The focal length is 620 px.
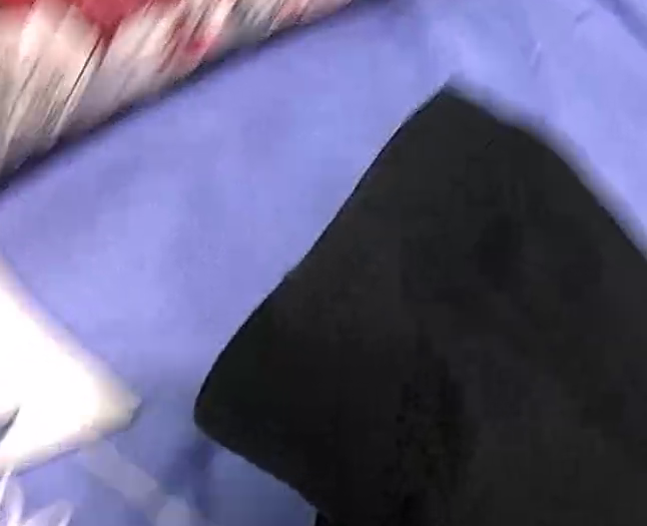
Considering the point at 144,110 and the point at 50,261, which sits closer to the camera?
the point at 50,261

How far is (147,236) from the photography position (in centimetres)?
24.0

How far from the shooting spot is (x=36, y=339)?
20.6cm

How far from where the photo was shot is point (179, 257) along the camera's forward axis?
0.242 m

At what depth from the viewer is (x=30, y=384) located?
19.7 cm

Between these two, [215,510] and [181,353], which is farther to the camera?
[181,353]

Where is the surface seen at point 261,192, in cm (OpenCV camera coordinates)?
(-2.7, -3.2, 27.3)

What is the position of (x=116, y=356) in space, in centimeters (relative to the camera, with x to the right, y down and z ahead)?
(-7.5, 3.2, 21.3)

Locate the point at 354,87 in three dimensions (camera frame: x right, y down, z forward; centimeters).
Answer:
(1.6, -9.8, 33.4)

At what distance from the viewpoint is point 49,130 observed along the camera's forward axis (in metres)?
0.216

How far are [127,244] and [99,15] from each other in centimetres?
9.0

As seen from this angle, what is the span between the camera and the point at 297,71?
324 millimetres

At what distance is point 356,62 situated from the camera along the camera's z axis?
34.8 cm

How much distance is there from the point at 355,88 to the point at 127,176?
143 millimetres

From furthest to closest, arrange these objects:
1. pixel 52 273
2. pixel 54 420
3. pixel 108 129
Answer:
pixel 108 129 → pixel 52 273 → pixel 54 420

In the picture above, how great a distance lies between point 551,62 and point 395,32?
114 mm

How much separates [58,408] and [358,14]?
30.5 cm

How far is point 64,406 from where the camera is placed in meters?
0.197

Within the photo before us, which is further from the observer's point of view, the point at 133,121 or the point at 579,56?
the point at 579,56

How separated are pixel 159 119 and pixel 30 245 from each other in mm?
84

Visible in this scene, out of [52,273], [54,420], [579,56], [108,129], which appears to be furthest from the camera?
[579,56]

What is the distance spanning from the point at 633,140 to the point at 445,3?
0.163m

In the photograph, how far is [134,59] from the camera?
23.0 cm
